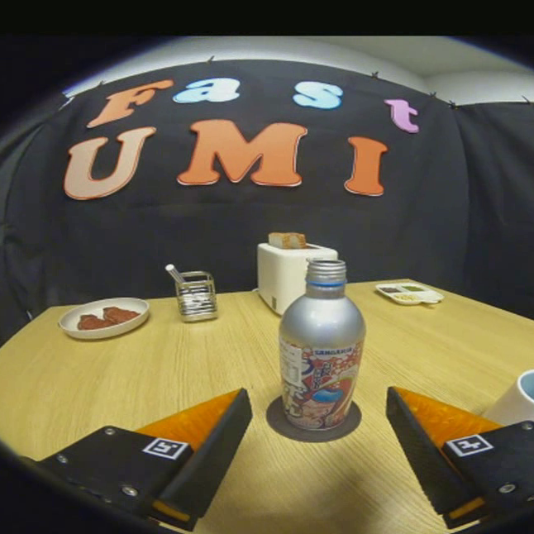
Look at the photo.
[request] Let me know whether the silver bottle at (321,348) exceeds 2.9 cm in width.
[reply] Yep.
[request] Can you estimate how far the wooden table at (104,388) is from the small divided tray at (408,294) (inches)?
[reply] 23.3 in or so.
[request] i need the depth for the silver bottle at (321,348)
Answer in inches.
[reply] Roughly 6.8 in.
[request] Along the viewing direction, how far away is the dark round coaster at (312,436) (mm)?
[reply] The camera is 200 mm from the dark round coaster at (312,436).
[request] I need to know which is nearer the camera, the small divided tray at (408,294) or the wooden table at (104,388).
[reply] It looks like the wooden table is nearer.
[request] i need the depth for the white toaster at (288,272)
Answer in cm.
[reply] Estimated at 43.7 cm.
